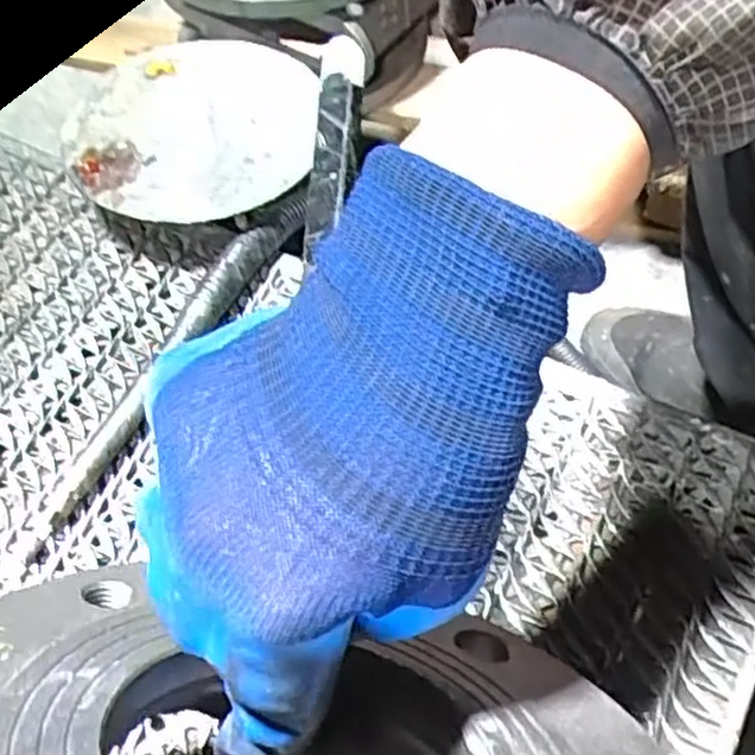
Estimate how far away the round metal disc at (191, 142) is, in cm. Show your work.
Edge pixels: (61, 131), (316, 131)
Physical size: about 15.4 cm
Apparent size = 316 - 61 = 255 px
Focal length: about 810 px
Distance from the camera = focal length * physical size / apparent size = 810 * 15.4 / 255 = 48.9 cm
